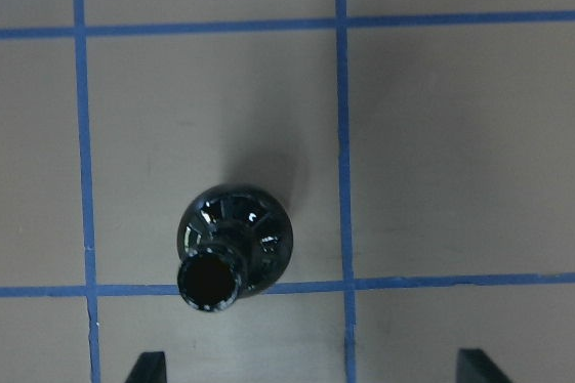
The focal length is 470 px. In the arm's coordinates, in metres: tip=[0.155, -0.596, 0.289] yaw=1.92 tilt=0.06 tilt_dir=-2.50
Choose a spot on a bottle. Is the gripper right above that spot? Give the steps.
Bottle: pixel (221, 261)
Where the gripper would land: (290, 238)
Error right in the image ≈ -0.033 m
Error up in the image ≈ 0.027 m, after correcting for the viewing angle (in raw pixels, the point is below the landing spot)
Image right, in the arm's axes = (cos(yaw), sin(yaw)) = (cos(1.92), sin(1.92)) = (-0.342, 0.940)
Image up, in the arm's axes = (-sin(yaw), cos(yaw)) = (-0.940, -0.342)
Move = error right · image right + error up · image up = -0.033 · (-0.342, 0.940) + 0.027 · (-0.940, -0.342) = (-0.014, -0.040) m
Goal = tip + move = (0.155, -0.596) + (-0.014, -0.040) = (0.141, -0.636) m
Distance to move = √((-0.014)² + (-0.040)²) = 0.042 m
Lined up (within 0.02 m)? 0.042 ≥ 0.02, so no
